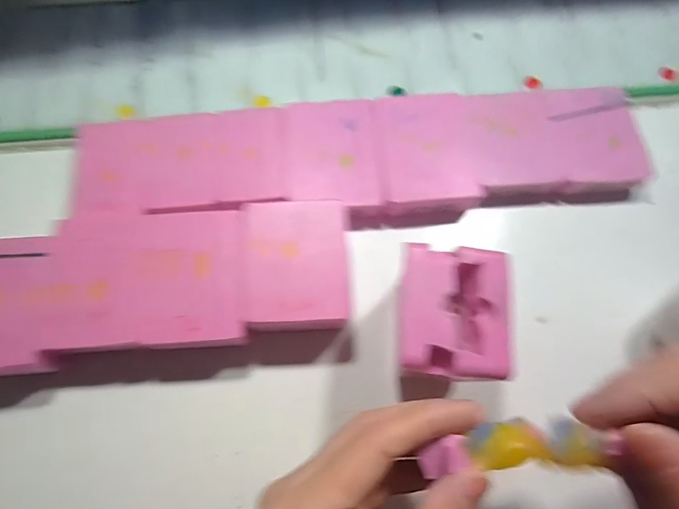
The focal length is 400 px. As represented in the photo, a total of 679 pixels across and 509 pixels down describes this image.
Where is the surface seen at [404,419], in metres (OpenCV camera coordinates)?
(0.023, 0.060, 0.148)

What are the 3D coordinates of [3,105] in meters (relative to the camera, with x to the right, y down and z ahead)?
(-0.236, -0.105, 0.275)

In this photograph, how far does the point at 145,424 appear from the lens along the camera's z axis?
0.728 ft

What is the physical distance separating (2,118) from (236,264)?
0.709 feet

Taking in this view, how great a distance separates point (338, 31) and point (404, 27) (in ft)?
0.160

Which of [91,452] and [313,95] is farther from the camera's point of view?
[313,95]

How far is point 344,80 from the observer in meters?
0.287

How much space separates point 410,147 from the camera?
25.0cm

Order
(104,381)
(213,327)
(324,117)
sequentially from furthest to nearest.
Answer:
(324,117) → (104,381) → (213,327)

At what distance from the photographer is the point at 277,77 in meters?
0.286

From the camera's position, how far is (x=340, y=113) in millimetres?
260

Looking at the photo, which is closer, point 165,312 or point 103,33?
point 165,312

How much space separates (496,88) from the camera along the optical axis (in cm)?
28.6

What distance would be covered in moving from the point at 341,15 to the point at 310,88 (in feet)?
0.245

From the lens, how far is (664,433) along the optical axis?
0.120m

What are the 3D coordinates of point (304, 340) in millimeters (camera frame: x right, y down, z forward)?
(-20, 49, 228)

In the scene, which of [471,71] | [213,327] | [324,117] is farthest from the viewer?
[471,71]

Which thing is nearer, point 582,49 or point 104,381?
point 104,381

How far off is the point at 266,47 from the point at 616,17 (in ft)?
0.851

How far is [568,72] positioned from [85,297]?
13.57 inches

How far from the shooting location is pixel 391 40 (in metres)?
0.299

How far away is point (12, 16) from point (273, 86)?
8.73 inches

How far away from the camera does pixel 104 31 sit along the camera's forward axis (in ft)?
0.984
